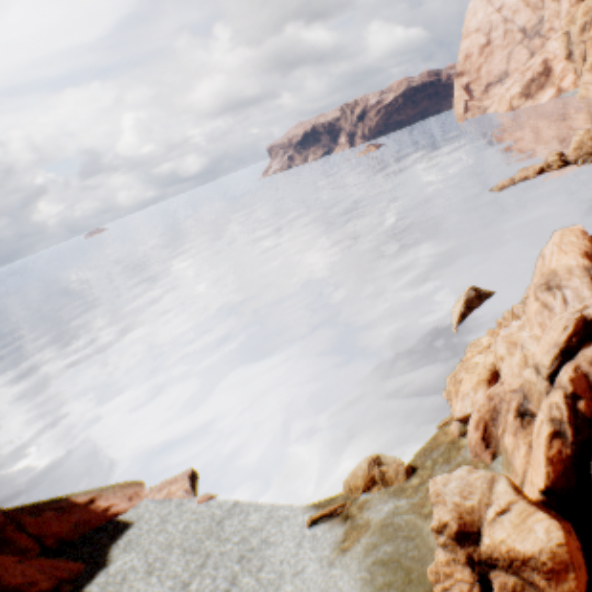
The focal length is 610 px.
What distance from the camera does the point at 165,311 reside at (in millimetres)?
67882

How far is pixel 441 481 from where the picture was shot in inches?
582

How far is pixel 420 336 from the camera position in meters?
32.7

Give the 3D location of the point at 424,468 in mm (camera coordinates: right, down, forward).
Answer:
(4470, 5588, 21720)

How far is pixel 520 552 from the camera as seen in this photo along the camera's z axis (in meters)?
13.2

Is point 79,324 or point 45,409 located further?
point 79,324

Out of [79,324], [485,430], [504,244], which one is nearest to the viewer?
[485,430]

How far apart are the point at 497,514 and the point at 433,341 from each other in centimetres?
1782

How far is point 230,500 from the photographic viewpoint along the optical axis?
86.2 ft

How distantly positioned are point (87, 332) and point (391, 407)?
55.6 metres

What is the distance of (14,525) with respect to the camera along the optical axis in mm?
26234

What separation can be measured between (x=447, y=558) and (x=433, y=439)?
947cm

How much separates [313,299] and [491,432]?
96.9 ft

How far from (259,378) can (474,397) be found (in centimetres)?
1845

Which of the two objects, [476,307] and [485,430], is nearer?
[485,430]

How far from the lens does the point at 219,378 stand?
133 ft

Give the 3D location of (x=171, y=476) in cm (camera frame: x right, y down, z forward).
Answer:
(-542, 780, 3080)

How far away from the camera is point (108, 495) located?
2977 centimetres

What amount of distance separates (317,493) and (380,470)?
2914mm

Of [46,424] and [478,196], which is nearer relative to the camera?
[46,424]

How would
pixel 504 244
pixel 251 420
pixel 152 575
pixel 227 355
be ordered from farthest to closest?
pixel 227 355, pixel 504 244, pixel 251 420, pixel 152 575

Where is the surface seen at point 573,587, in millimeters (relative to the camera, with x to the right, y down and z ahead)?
(5586, 5619, 12860)

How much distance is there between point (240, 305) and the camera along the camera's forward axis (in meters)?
56.4
